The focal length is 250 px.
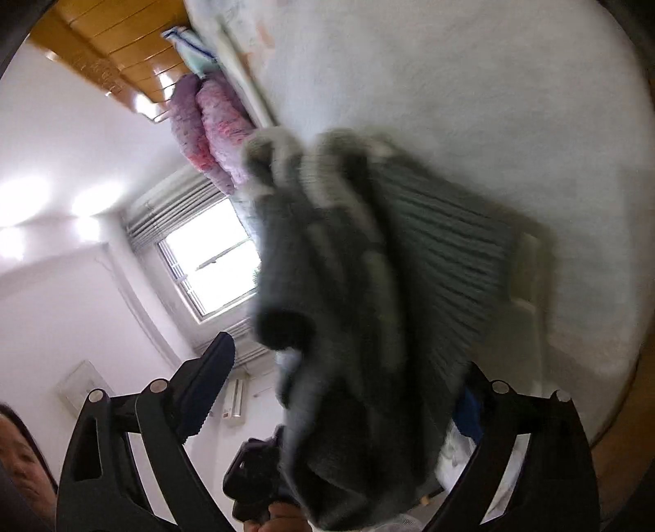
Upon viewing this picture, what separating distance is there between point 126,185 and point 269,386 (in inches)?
123.46

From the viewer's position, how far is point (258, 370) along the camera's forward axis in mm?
3522

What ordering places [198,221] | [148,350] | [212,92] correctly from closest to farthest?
[212,92] → [148,350] → [198,221]

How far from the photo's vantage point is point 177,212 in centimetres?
288.0

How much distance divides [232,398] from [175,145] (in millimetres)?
3181

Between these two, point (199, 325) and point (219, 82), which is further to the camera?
point (199, 325)

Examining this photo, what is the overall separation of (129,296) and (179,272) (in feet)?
3.048

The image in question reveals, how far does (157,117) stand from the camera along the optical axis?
132.5 centimetres

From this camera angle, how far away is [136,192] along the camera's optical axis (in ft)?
8.321

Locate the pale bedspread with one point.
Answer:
[470, 102]

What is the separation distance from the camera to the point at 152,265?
302.8 cm

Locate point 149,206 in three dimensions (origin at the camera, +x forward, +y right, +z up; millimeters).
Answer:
(2803, -2428, 840)

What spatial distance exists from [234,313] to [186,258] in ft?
3.486

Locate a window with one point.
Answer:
(213, 262)

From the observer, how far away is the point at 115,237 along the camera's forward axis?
2.462 metres

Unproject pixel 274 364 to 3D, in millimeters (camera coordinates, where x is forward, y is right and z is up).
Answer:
(3557, -772, -1454)

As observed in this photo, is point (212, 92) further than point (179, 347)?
No

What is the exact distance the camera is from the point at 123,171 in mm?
1826

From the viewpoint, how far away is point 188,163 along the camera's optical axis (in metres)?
2.846
